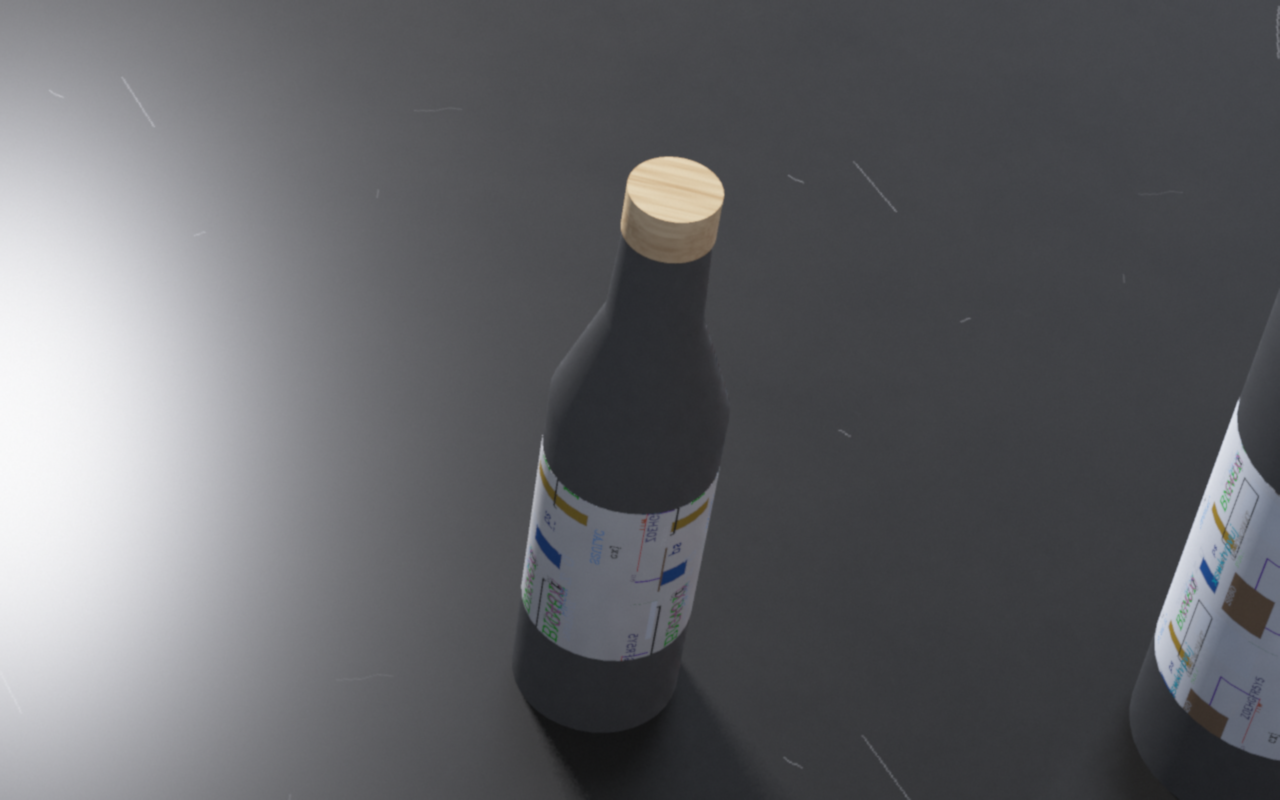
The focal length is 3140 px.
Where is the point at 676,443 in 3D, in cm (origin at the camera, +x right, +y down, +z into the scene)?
(1.2, 1.4, 101.0)

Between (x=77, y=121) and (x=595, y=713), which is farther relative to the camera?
(x=77, y=121)

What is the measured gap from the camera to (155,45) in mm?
1340

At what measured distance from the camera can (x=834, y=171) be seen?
1335mm

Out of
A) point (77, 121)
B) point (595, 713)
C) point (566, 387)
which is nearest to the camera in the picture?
point (566, 387)

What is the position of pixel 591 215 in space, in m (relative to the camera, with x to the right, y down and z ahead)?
(-0.020, -0.076, 1.297)

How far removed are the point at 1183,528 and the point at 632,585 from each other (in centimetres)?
26.6

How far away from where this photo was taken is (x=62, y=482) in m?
1.161

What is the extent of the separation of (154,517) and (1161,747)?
1.228ft

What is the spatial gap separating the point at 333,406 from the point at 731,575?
0.551 feet

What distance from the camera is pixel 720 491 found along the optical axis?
1.197 m

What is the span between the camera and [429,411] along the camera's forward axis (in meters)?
1.208

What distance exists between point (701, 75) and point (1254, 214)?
0.806 ft

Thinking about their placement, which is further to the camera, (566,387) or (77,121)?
(77,121)

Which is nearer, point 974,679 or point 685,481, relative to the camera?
point 685,481

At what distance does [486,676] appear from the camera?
1.120m

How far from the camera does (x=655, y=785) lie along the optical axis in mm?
1095

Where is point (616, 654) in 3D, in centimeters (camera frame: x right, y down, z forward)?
(-0.8, 8.7, 107.8)

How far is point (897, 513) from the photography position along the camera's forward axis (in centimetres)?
120.0

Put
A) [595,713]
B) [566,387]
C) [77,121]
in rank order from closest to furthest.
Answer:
[566,387] → [595,713] → [77,121]

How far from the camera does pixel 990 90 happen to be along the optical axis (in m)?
1.386

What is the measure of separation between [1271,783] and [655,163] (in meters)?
0.322

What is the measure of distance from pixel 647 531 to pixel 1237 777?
0.763 feet
